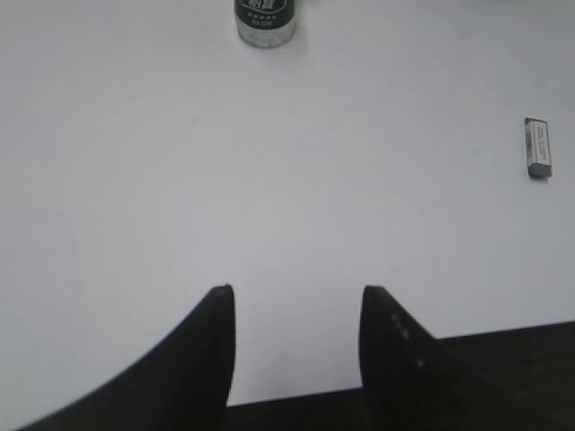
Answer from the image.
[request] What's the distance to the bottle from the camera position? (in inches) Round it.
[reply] 16 inches.
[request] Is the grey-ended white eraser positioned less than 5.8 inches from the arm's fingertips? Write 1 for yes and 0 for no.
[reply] 0
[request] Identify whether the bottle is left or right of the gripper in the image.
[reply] Left.
